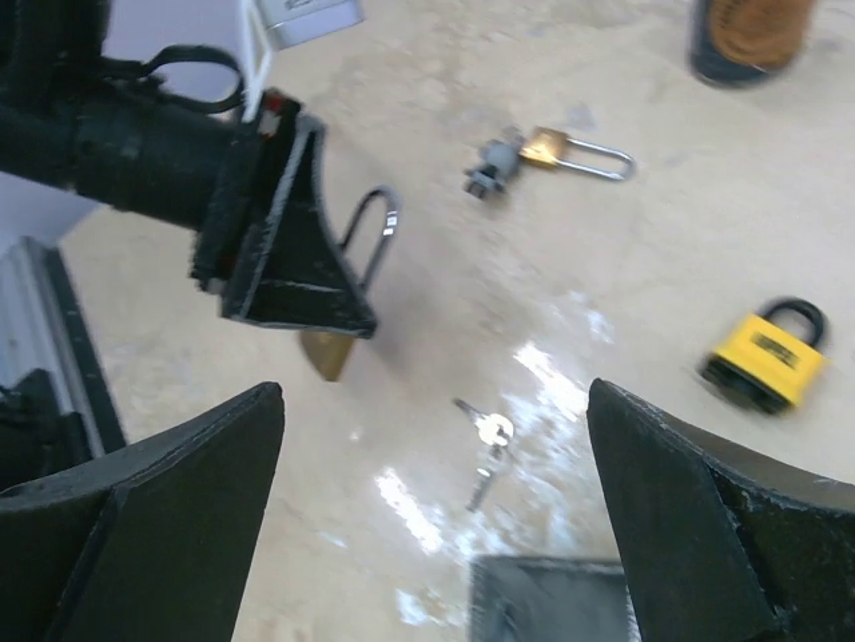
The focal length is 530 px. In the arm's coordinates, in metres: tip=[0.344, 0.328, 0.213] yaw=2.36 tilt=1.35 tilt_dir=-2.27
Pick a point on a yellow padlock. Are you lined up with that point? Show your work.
Yellow padlock: pixel (762, 355)
Going straight down, the gripper lands at: (541, 494)
Gap right in the picture ≈ 0.128 m
Gap up in the picture ≈ 0.060 m
Picture right, in the arm's axes = (cos(yaw), sin(yaw)) = (cos(2.36), sin(2.36)) = (-0.710, 0.704)
Picture up, in the arm's axes = (-sin(yaw), cos(yaw)) = (-0.704, -0.710)
Move = gap right × picture right + gap up × picture up = 0.128 × (-0.710, 0.704) + 0.060 × (-0.704, -0.710) = (-0.133, 0.048) m
Target = tip + move = (0.344, 0.328) + (-0.133, 0.048) = (0.211, 0.376) m
Distance to move = √((-0.133)² + 0.048²) = 0.141 m
Lined up (within 0.02 m)? 0.141 ≥ 0.02, so no
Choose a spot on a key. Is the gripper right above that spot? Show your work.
Key: pixel (493, 430)
Going straight down, the gripper lands at: (541, 494)
Gap right in the picture ≈ -0.027 m
Gap up in the picture ≈ 0.042 m
Picture right, in the arm's axes = (cos(yaw), sin(yaw)) = (cos(2.36), sin(2.36)) = (-0.710, 0.704)
Picture up, in the arm's axes = (-sin(yaw), cos(yaw)) = (-0.704, -0.710)
Move = gap right × picture right + gap up × picture up = -0.027 × (-0.710, 0.704) + 0.042 × (-0.704, -0.710) = (-0.010, -0.049) m
Target = tip + move = (0.344, 0.328) + (-0.010, -0.049) = (0.334, 0.279) m
Distance to move = √((-0.010)² + (-0.049)²) = 0.050 m
Lined up (within 0.02 m)? 0.050 ≥ 0.02, so no
